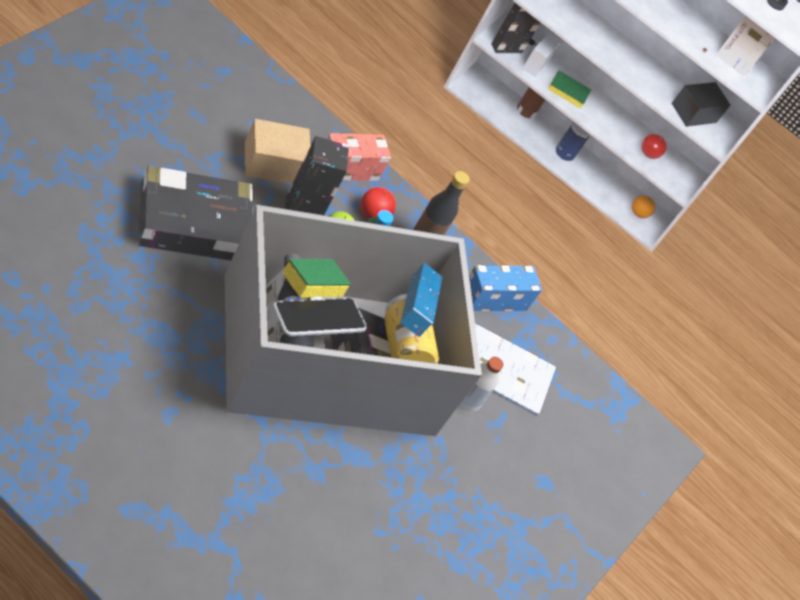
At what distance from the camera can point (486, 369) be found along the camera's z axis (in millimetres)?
2737

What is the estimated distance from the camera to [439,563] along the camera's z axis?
2.602m

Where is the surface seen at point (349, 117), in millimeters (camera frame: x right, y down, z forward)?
(-145, -523, 4240)

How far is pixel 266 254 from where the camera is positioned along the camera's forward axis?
273.2 cm

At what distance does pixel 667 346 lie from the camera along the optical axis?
4.173 m

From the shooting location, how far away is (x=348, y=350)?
2.667 m

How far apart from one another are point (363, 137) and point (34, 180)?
67.0 cm

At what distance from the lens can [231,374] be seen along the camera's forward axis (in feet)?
8.628

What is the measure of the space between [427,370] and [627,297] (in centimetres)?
177.5

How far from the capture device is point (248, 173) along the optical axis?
2.946 metres

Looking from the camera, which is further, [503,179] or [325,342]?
[503,179]

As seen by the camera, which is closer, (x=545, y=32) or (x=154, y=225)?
(x=154, y=225)

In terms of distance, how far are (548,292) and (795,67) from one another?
89.9cm

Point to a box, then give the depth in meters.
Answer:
(275, 150), 2.916 meters

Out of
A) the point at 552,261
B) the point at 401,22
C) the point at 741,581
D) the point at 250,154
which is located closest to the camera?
the point at 250,154

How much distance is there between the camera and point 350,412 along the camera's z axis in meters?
2.658

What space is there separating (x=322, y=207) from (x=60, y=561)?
878 mm

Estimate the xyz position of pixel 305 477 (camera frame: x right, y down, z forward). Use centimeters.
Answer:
(-16.6, 31.3, 260.4)
